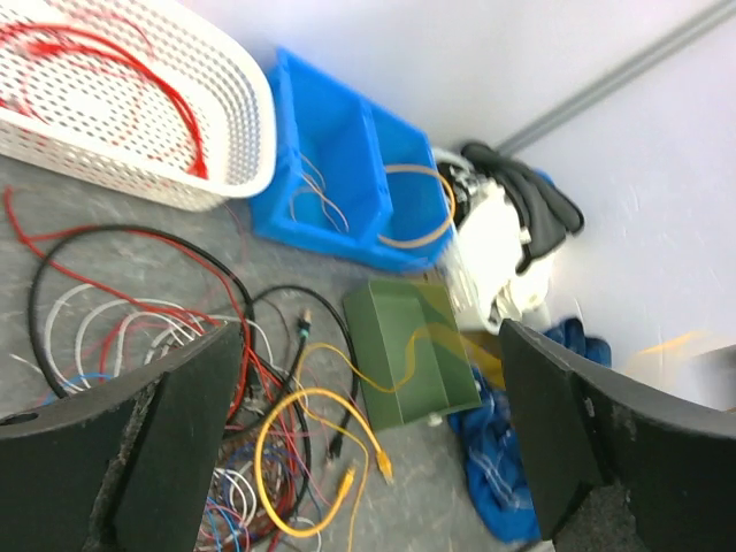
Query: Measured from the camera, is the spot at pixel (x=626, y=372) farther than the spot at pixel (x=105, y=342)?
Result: yep
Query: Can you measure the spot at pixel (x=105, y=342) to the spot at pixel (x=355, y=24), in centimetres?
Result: That's roughly 50.1 centimeters.
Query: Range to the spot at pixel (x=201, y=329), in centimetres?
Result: It's 46.2 centimeters away.
